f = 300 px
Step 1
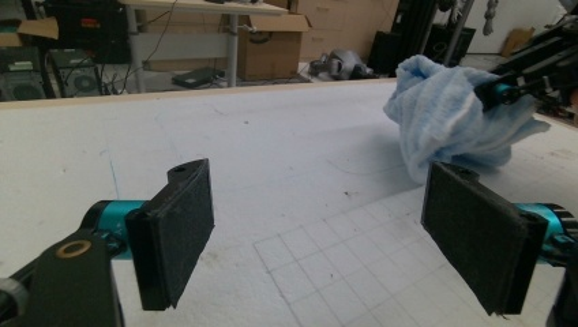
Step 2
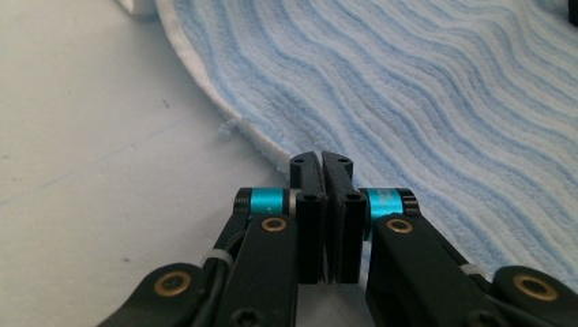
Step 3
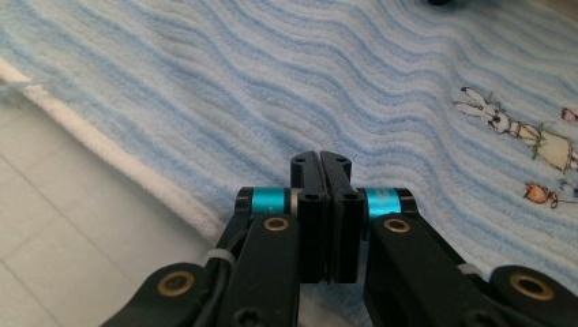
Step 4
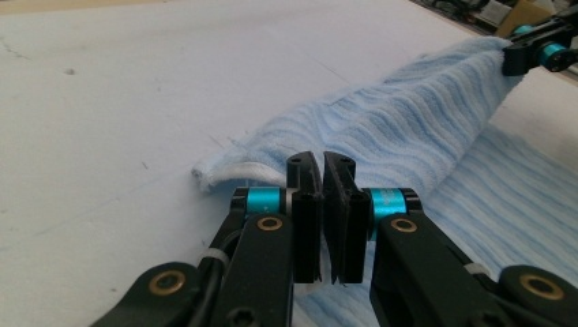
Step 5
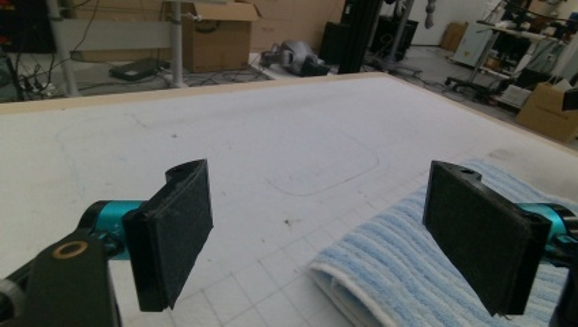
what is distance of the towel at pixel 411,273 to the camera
About 20.5 centimeters from the camera.

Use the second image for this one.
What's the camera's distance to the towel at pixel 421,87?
Approximately 14.6 centimeters.

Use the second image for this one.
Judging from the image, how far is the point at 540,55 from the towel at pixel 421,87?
That's roughly 9.5 centimeters.

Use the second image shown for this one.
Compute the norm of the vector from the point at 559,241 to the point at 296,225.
11.6 centimeters or so.

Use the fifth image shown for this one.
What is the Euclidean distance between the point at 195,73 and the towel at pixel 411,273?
Best guess: 232.8 centimeters.

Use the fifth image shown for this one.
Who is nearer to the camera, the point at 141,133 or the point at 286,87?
That would be the point at 141,133.

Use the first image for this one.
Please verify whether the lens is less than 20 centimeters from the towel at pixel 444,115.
no

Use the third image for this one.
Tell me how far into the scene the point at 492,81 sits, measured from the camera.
Looks like 16.9 centimeters.

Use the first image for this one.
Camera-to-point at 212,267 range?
The camera is 17.8 centimeters from the point at 212,267.

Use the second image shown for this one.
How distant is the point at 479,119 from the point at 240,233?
Just about 13.4 centimeters.

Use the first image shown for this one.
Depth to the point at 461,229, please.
Around 8.1 centimeters.

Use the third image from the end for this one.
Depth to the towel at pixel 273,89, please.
13.6 centimeters or so.

